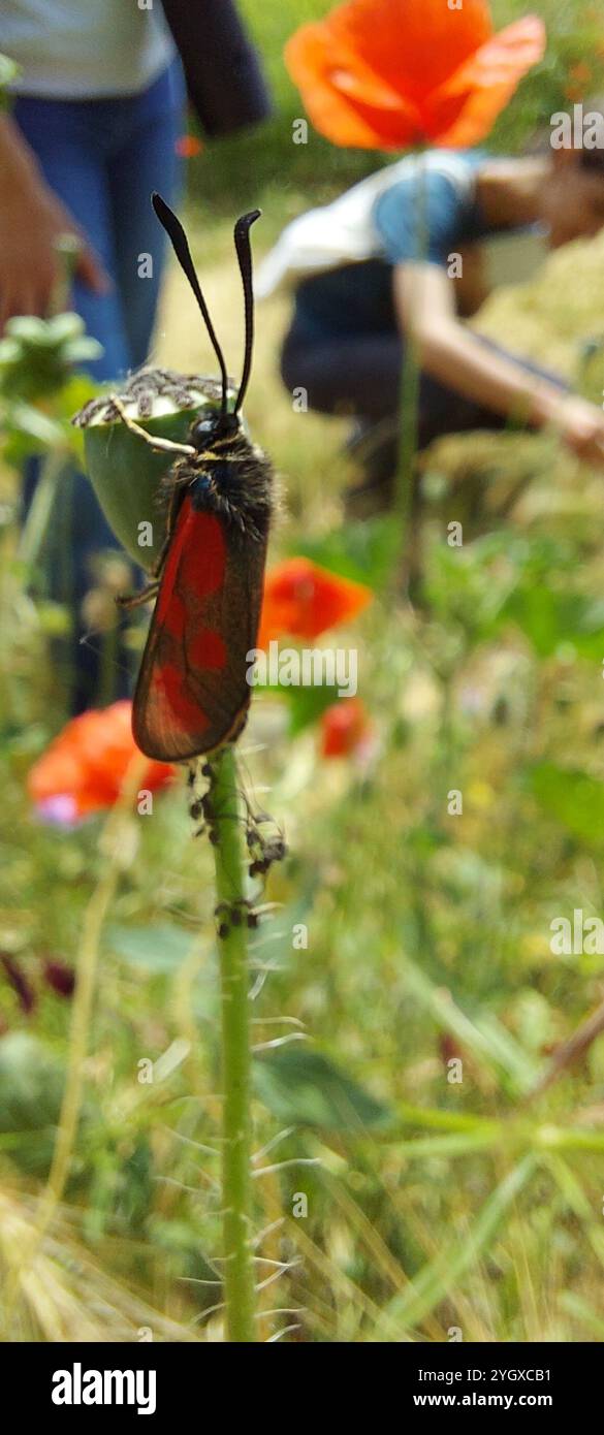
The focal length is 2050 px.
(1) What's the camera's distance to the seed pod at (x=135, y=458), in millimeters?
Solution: 102
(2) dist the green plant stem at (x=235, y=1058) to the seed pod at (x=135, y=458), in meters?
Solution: 0.033
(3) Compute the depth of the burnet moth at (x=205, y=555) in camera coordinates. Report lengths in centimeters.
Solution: 10.2
